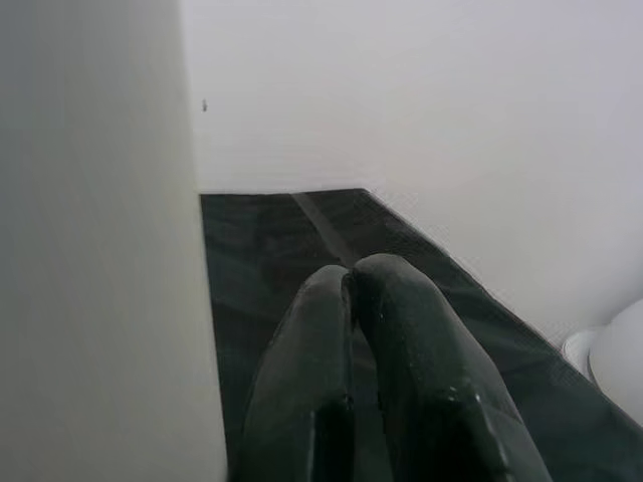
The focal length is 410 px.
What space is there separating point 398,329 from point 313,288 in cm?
2.0

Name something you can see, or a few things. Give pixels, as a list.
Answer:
- white leg [100, 250]

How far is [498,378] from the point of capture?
0.064 m

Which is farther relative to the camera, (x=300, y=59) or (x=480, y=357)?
(x=300, y=59)

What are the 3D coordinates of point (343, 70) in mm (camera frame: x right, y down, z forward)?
(24, -165, 403)

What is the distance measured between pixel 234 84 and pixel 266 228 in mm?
139

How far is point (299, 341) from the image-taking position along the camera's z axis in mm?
64

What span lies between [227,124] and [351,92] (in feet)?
0.426

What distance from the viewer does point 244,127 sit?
1.310 feet

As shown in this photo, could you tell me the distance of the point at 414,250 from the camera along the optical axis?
14.96 inches

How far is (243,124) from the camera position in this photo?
39.8cm

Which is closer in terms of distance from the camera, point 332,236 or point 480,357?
point 480,357

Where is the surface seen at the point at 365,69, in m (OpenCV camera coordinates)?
(0.047, -0.168, 0.408)

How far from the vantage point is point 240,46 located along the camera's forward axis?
1.204 feet

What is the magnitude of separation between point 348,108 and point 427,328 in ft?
1.267

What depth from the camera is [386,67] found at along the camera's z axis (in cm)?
41.1

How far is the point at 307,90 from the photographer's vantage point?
402 millimetres

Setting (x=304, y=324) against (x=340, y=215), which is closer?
(x=304, y=324)
